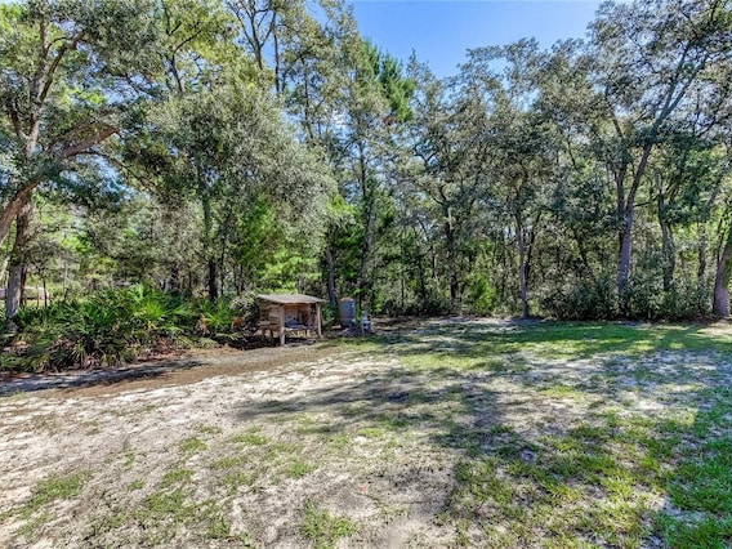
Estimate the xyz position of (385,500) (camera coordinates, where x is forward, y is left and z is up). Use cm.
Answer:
(228, -12, -135)

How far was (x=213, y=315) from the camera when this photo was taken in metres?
9.45

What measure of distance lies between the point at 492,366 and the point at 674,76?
35.2 feet

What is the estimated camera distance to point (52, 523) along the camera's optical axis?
2229 mm

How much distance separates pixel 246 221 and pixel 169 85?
12.8 ft

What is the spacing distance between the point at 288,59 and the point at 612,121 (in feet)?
37.3

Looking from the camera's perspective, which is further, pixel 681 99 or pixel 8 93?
pixel 681 99

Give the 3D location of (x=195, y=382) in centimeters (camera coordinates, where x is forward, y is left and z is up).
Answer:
(553, 248, -156)

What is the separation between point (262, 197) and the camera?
353 inches

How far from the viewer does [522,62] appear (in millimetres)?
13215

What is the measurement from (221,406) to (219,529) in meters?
2.36

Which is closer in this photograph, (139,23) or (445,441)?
(445,441)

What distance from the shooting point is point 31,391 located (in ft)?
17.4

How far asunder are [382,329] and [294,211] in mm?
4594

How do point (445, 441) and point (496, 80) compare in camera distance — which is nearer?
point (445, 441)

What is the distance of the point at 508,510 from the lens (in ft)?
6.94

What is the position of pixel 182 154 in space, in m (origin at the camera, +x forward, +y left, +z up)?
(7.74, 3.73, 2.45)

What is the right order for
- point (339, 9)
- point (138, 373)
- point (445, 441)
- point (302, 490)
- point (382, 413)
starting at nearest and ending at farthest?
1. point (302, 490)
2. point (445, 441)
3. point (382, 413)
4. point (138, 373)
5. point (339, 9)

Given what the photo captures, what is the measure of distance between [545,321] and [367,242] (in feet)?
24.0

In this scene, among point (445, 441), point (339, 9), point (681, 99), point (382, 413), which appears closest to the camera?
point (445, 441)

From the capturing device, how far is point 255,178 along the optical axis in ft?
27.1

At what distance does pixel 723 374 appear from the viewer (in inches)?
183

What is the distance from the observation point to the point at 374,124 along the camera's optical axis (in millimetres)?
14757
